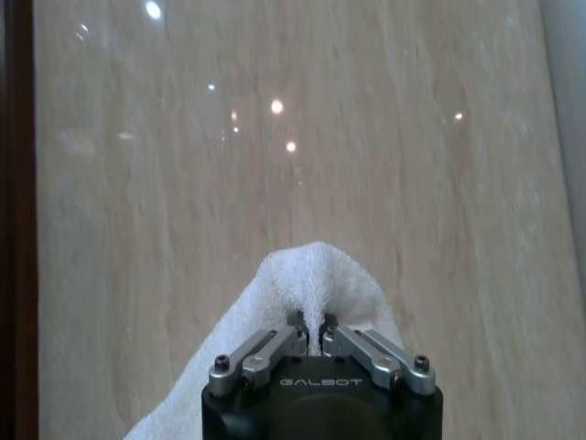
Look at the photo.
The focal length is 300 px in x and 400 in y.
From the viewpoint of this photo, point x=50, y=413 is 0.287 m away.
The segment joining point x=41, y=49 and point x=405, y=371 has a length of 0.420 m.
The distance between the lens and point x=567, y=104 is 0.245 m.
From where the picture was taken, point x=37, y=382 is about 0.290 m away.
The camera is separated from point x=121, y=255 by 0.291 m.
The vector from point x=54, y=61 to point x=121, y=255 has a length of 0.179 m.
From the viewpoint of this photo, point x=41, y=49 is 0.318 m away.
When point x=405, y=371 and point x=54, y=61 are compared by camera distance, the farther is point x=54, y=61.
